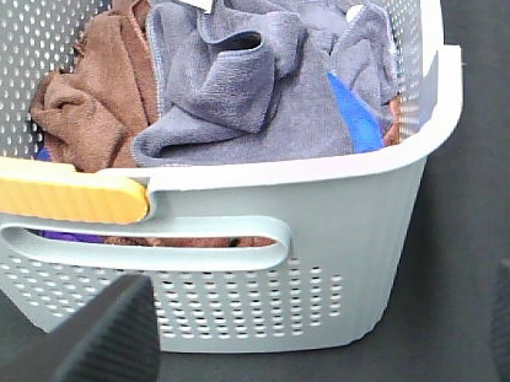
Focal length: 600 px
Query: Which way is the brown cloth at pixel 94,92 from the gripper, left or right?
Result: left
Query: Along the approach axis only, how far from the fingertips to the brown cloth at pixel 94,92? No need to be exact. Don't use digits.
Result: thirty-one centimetres
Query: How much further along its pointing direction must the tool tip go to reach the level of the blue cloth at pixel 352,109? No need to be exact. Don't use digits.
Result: thirty-one centimetres
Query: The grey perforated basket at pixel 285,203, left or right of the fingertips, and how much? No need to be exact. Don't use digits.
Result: left one centimetre
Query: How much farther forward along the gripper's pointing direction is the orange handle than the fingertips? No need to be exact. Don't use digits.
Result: ten centimetres
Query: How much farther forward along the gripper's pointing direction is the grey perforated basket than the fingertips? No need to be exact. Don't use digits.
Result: eleven centimetres
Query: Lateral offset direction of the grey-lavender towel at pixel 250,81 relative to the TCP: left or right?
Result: left
